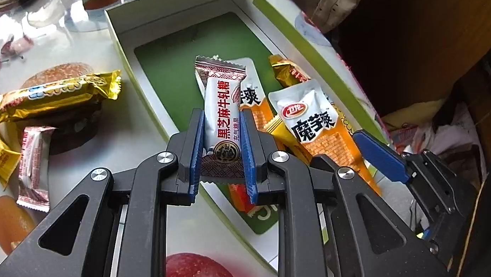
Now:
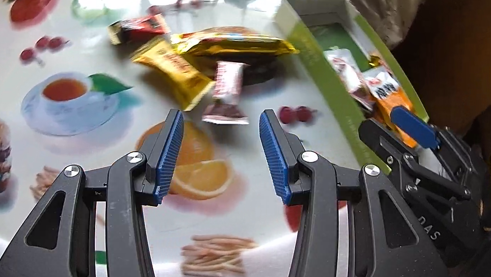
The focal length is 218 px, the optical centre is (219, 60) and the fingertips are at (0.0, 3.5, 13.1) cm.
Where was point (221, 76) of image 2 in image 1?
[23, 150]
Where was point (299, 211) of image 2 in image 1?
out of view
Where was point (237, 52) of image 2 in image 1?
[47, 110]
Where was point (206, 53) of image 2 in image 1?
[18, 117]
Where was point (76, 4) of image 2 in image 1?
out of view
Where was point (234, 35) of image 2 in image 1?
[36, 90]
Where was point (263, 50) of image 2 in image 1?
[72, 101]
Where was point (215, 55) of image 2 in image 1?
[29, 118]
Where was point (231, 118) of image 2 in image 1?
[35, 201]
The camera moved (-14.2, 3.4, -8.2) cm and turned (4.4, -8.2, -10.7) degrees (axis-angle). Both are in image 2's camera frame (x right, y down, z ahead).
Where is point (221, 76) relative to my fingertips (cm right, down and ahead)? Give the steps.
Match in image 1: (23, 150)
Lens distortion: too large to triangulate
Estimated depth: about 19.8 cm
Right of the camera = (x - centre x) * depth / focal length = (221 - 219) * 19.8 / 218 = 0.2 cm
Down from the camera = (y - centre y) * depth / focal length = (76 - 60) * 19.8 / 218 = 1.5 cm
Offset = (right, down, depth) - fingertips = (0.2, 1.5, 19.8) - (0.0, 3.5, 13.1) = (0.2, -2.0, 6.7) cm
Would closing now pinch that exact spot? no
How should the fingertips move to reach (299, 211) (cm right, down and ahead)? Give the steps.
Match in image 1: out of view, so can't triangulate
Estimated depth: about 14.7 cm
Right of the camera: about 7.0 cm
Down from the camera: about 13.1 cm
Offset = (right, down, depth) - fingertips = (7.0, 13.1, 14.7) - (0.0, 3.5, 13.1) = (7.0, 9.6, 1.6) cm
Would closing now pinch that exact spot? no
